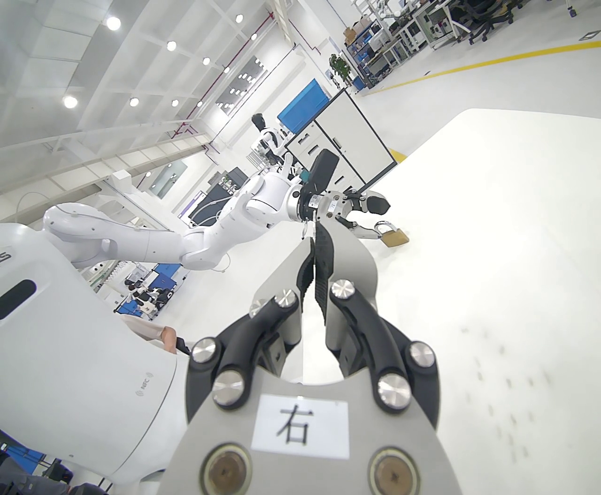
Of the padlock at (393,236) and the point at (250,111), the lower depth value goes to the padlock at (393,236).
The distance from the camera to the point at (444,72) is 114 inches.
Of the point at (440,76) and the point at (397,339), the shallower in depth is the point at (397,339).
